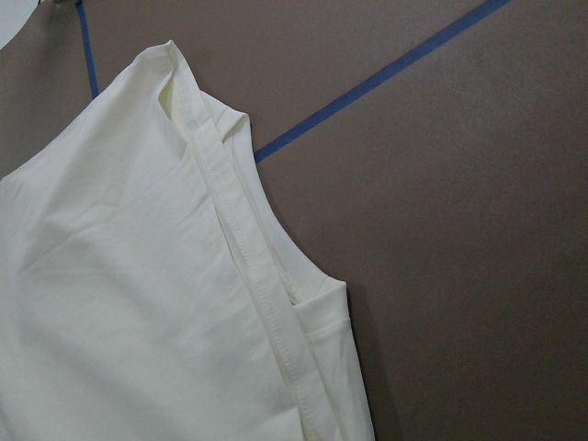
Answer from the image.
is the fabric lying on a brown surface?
Yes, it is.
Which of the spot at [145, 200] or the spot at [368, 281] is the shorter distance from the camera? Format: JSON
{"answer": "spot at [368, 281]"}
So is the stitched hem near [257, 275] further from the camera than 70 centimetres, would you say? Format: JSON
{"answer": false}
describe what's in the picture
A folded off-white garment or cloth with stitched edges lies on a brown surface marked with blue lines.
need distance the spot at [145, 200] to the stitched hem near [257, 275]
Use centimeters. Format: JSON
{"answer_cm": 14.6}
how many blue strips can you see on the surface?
There are two blue strips in view.
